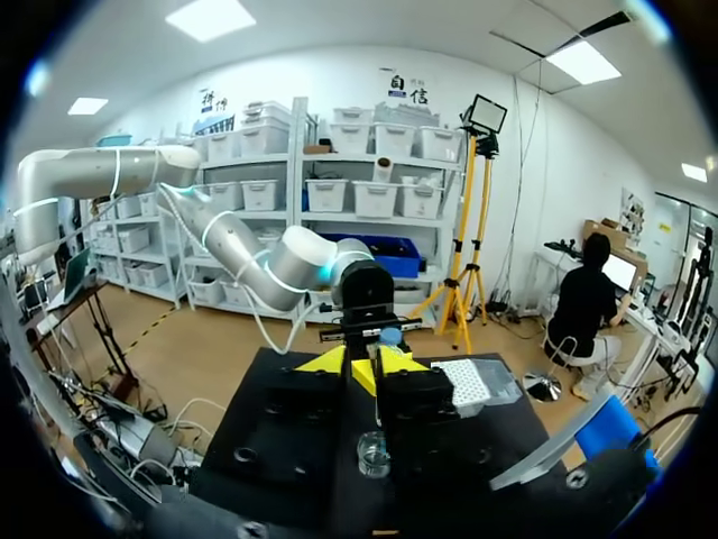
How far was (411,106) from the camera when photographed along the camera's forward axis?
5.797 ft

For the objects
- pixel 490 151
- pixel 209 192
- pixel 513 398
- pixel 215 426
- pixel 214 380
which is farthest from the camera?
pixel 209 192

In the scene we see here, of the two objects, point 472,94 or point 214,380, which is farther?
point 472,94

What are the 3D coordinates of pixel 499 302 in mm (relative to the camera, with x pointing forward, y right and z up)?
(2323, 1526, -452)

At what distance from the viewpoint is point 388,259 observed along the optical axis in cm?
162.7

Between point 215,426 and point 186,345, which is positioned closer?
point 215,426

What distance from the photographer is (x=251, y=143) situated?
4.710 feet

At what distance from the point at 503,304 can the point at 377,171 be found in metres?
2.008

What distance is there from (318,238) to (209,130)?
245.6 centimetres

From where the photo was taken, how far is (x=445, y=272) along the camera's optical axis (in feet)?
5.898

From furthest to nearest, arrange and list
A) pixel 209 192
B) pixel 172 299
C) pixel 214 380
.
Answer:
1. pixel 172 299
2. pixel 209 192
3. pixel 214 380

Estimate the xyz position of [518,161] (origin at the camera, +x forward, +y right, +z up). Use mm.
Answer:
(1866, 1572, 1026)

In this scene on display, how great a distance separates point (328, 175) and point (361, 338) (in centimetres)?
185.9

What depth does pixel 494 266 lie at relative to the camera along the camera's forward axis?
2235mm

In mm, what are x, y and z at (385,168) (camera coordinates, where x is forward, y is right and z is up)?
(1323, 127, 552)

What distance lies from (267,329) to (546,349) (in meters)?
2.136

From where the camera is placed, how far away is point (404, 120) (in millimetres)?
1815

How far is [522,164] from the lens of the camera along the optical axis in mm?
1830

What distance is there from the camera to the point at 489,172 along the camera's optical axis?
1.531m

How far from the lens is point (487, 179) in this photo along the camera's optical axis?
1544 mm

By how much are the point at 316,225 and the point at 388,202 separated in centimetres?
89.7

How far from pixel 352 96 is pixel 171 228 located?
2431 mm
